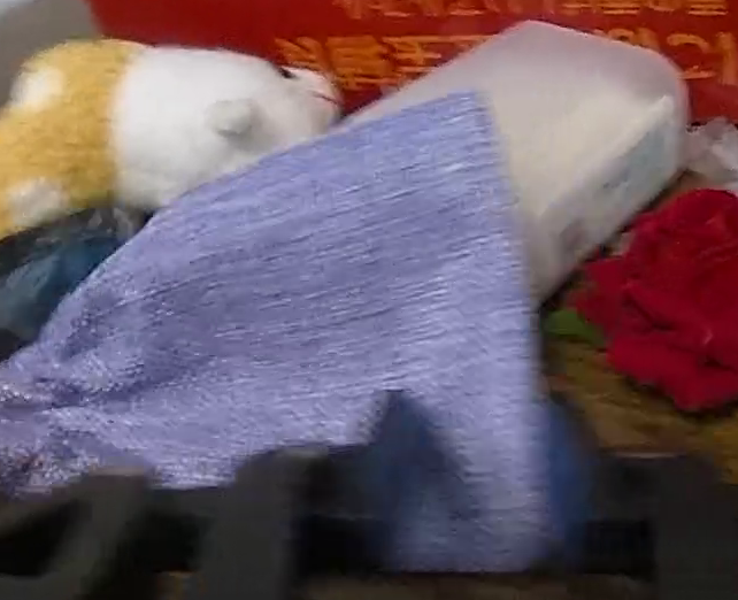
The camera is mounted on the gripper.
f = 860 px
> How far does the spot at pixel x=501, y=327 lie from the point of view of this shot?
Its depth is about 13.7 cm.
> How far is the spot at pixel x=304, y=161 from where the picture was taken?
Its depth is about 17.9 cm.
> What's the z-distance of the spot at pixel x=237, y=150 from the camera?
It's roughly 22.6 cm from the lens.
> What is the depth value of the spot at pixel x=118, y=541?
Roughly 7.8 cm.
